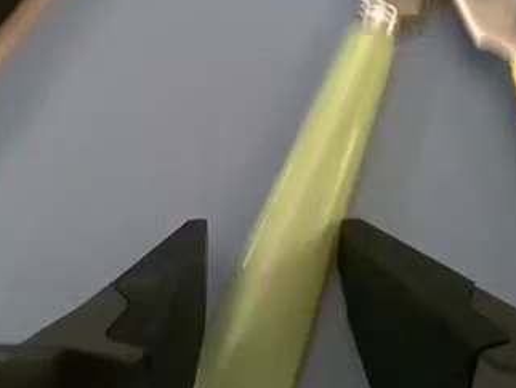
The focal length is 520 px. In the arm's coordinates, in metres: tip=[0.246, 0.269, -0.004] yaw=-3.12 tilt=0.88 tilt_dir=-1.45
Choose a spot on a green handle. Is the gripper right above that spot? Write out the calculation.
Green handle: at (258, 321)
Spot straight below the gripper: (272, 240)
Error right in the picture ≈ -0.003 m
Error up in the picture ≈ -0.017 m
Picture right, in the arm's axes = (cos(yaw), sin(yaw)) = (cos(-3.12), sin(-3.12)) = (-1.000, -0.022)
Picture up, in the arm's axes = (-sin(yaw), cos(yaw)) = (0.022, -1.000)
Move = error right · picture right + error up · picture up = -0.003 · (-1.000, -0.022) + (-0.017) · (0.022, -1.000) = (0.003, 0.017) m
New position = tip + move = (0.246, 0.269) + (0.003, 0.017) = (0.249, 0.286) m
Distance to move = √(0.003² + 0.017²) = 0.017 m
Lined up (within 0.02 m)? 0.017 < 0.02, so yes
